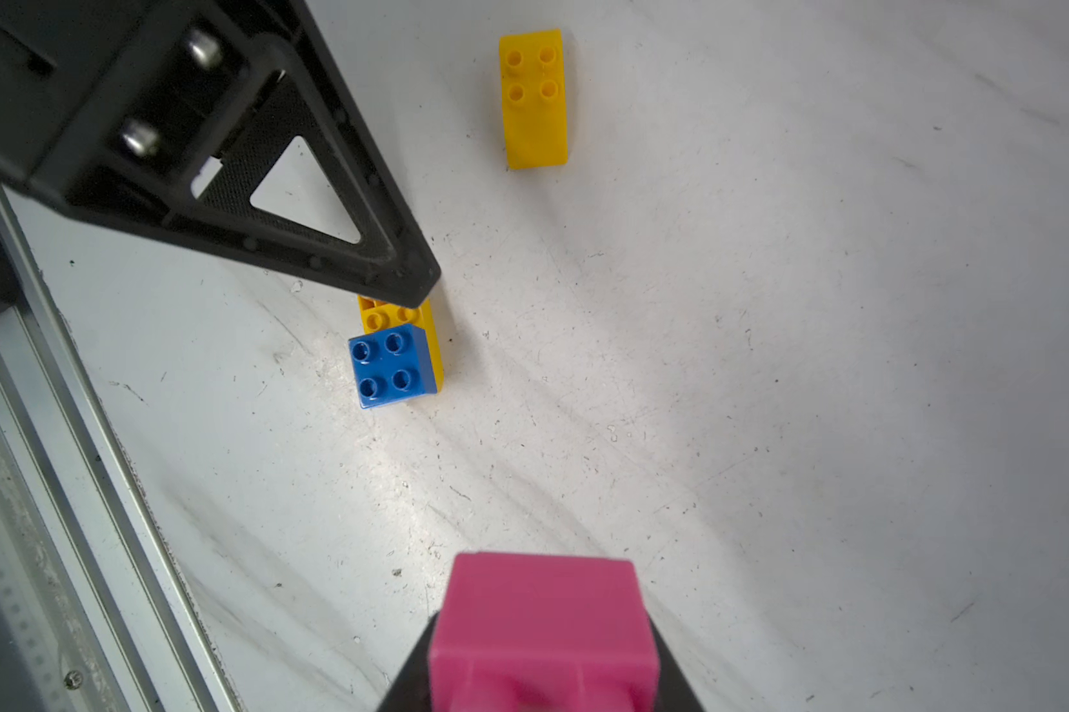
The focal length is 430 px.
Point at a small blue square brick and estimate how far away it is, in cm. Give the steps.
Position in the image: (392, 365)
Opposite edges: (354, 373), (430, 356)
Apparent size = √((430 - 354)² + (373 - 356)²) = 78 px
Actual size ≈ 3.6 cm
Distance = focal length × actual size / apparent size = 430 × 3.6 / 78 = 19.8 cm
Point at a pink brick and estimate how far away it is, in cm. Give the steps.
Position in the image: (542, 648)
Opposite edges: (429, 663), (658, 663)
Apparent size = 658 - 429 = 229 px
Actual size ≈ 3.4 cm
Distance = focal length × actual size / apparent size = 430 × 3.4 / 229 = 6.4 cm
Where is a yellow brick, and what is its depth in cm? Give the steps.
Position in the image: (529, 54)
Opposite edges: (503, 101), (565, 97)
Apparent size = √((565 - 503)² + (101 - 97)²) = 62 px
Actual size ≈ 3.1 cm
Distance = focal length × actual size / apparent size = 430 × 3.1 / 62 = 21.5 cm
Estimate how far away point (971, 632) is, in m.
0.221
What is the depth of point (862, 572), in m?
0.224
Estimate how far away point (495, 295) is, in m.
0.237
